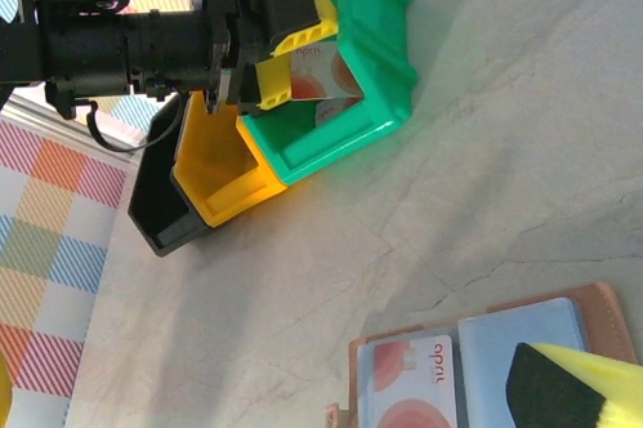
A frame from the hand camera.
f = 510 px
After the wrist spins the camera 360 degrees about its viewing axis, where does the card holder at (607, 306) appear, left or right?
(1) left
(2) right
(2)
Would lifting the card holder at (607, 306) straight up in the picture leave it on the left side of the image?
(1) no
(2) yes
(1)
